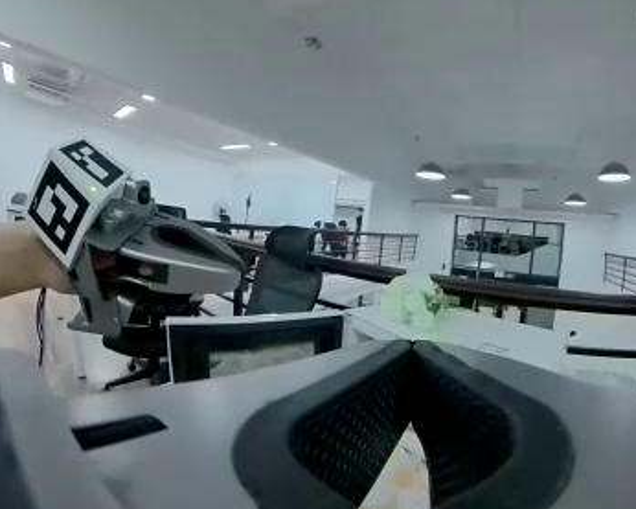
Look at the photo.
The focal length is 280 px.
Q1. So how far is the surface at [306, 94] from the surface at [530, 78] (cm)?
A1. It comes to 315 centimetres.

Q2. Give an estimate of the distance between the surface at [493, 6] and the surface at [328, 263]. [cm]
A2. Somewhere around 286 centimetres.

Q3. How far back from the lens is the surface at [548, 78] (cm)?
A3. It's 224 centimetres away.

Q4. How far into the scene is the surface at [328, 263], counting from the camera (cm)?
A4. 141 centimetres, roughly.

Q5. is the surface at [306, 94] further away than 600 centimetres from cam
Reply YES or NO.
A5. NO

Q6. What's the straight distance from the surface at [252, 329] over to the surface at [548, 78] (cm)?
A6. Looks like 411 centimetres.

